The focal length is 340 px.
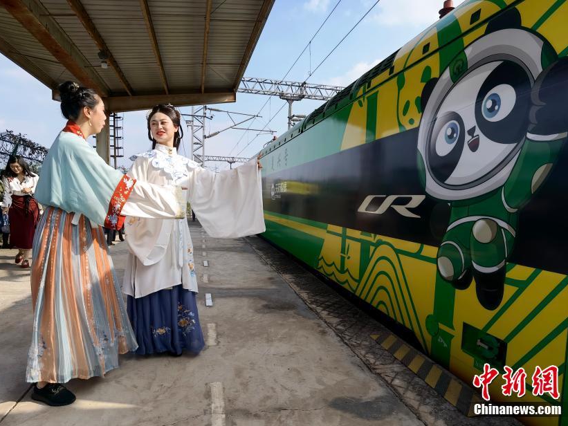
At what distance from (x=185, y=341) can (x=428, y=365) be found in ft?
5.88

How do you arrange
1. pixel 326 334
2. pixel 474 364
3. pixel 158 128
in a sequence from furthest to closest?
pixel 326 334, pixel 158 128, pixel 474 364

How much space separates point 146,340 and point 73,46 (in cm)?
677

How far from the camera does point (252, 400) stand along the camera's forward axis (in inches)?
81.6

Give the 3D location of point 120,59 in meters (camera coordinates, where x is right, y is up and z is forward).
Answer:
(-3.60, 3.36, 7.43)

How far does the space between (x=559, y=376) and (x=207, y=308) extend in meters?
3.00

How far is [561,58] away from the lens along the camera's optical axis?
1.57m

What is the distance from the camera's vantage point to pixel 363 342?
9.71 feet

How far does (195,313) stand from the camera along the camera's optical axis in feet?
8.71

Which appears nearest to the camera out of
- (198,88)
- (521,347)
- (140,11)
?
(521,347)

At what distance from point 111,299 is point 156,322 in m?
0.43

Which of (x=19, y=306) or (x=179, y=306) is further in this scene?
(x=19, y=306)

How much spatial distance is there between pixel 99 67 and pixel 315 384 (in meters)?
8.43

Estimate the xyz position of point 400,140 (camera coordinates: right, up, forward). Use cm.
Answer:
(91, 56, 272)

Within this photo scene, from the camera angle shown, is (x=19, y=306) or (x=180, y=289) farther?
(x=19, y=306)

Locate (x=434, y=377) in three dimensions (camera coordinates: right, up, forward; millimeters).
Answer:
(999, -1096, 2340)

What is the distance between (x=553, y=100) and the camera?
62.7 inches

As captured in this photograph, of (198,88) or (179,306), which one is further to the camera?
(198,88)

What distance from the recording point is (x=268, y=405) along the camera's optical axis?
6.64ft

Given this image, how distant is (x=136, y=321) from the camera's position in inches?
99.3

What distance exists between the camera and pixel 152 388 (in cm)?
216

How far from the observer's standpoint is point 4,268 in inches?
208

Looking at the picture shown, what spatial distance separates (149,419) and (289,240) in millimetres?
4646
